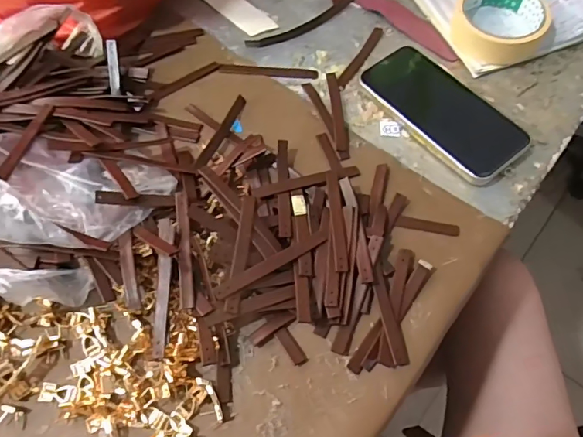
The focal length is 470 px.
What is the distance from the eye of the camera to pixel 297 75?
0.47 meters

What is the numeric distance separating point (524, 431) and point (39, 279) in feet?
1.52

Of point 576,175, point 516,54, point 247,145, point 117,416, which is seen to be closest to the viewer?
point 117,416

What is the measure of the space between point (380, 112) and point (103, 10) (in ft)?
0.91

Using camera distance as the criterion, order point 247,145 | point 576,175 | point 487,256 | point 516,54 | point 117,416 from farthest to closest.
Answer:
point 576,175 → point 516,54 → point 247,145 → point 487,256 → point 117,416

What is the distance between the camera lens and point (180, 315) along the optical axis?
0.33m

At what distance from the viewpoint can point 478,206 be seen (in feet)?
1.30

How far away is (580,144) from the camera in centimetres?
122.2

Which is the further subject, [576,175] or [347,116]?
[576,175]

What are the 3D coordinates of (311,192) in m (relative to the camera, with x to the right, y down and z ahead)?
(0.017, -0.020, 0.396)

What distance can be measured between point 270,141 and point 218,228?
117 millimetres

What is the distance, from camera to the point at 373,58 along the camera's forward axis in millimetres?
479

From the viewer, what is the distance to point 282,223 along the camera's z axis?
0.38m

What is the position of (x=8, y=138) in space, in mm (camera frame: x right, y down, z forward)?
(-231, -64, 392)

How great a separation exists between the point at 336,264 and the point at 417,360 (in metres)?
0.09

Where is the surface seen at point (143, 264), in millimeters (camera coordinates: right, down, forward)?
(-112, 36, 356)

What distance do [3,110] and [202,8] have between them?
0.23 metres

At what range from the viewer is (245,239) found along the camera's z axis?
349 mm

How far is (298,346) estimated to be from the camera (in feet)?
1.10

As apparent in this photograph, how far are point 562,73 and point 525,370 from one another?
1.005 feet

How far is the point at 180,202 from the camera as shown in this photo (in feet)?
1.20

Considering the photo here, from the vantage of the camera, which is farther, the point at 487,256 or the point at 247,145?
the point at 247,145

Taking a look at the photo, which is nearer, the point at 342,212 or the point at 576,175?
the point at 342,212
